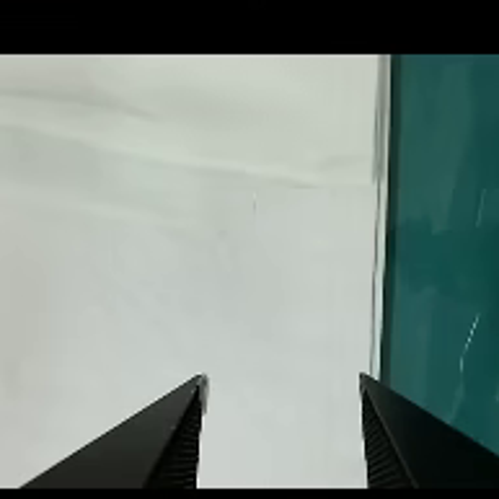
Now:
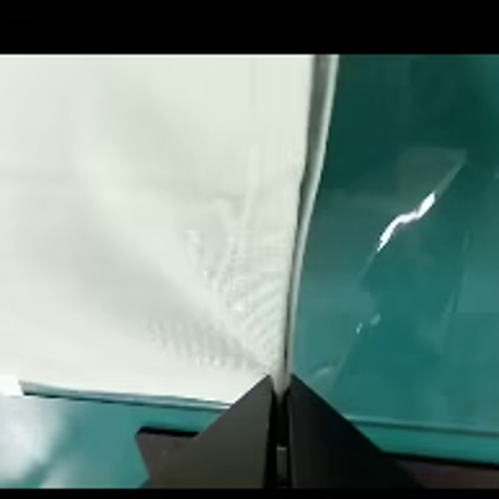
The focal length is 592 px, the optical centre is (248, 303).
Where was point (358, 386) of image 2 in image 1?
out of view
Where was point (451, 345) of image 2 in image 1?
out of view
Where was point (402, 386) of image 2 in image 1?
out of view
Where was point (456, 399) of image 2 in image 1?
out of view
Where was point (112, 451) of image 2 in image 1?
out of view
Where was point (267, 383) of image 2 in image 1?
on the gripper
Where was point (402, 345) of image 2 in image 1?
out of view
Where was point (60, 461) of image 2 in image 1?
out of view
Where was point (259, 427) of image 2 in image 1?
on the gripper
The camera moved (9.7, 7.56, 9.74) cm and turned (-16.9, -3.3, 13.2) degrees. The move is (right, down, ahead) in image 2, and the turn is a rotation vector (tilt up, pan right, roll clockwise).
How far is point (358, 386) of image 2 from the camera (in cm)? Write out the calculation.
Match in image 1: out of view, so can't triangulate
Depth ≈ 28.6 cm
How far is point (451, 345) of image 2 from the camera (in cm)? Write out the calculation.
Match in image 1: out of view, so can't triangulate
Depth ≈ 25.9 cm
